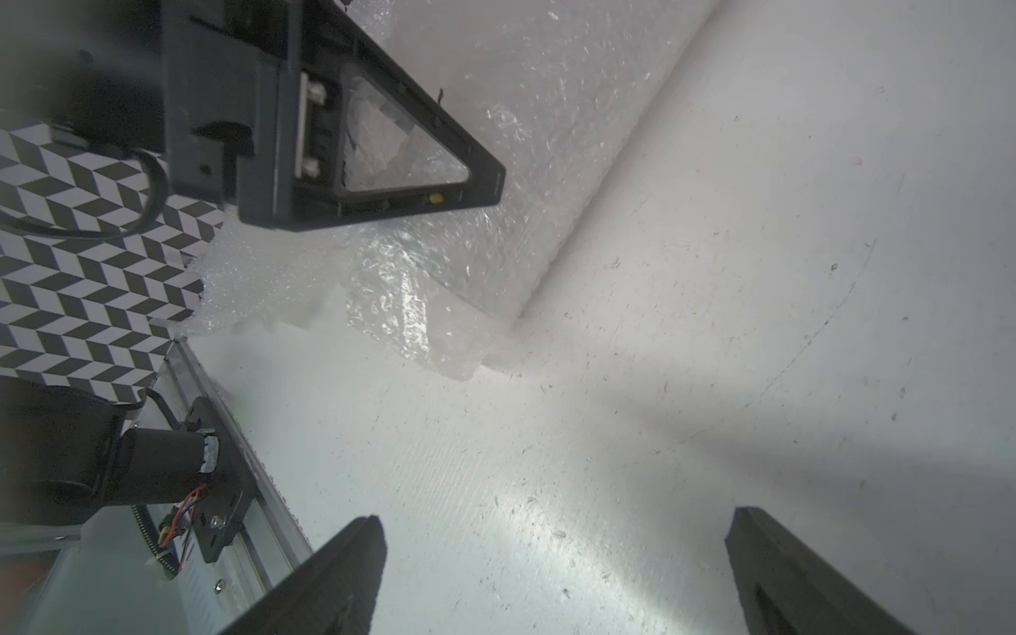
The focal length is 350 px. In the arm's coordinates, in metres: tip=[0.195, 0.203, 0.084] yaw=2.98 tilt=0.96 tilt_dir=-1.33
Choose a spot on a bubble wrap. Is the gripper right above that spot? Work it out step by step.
Bubble wrap: at (548, 73)
Going straight down, the gripper lands at: (617, 513)
Offset right in the picture ≈ -0.002 m
Offset up in the picture ≈ 0.192 m
Picture right, in the arm's axes = (cos(yaw), sin(yaw)) = (cos(2.98), sin(2.98)) = (-0.987, 0.161)
Picture up, in the arm's axes = (-sin(yaw), cos(yaw)) = (-0.161, -0.987)
Move = offset right × picture right + offset up × picture up = -0.002 × (-0.987, 0.161) + 0.192 × (-0.161, -0.987) = (-0.029, -0.190) m
Goal = tip + move = (0.195, 0.203) + (-0.029, -0.190) = (0.166, 0.013) m
Length of the move = √((-0.029)² + (-0.190)²) = 0.192 m
Lined up (within 0.02 m)? 0.192 ≥ 0.02, so no
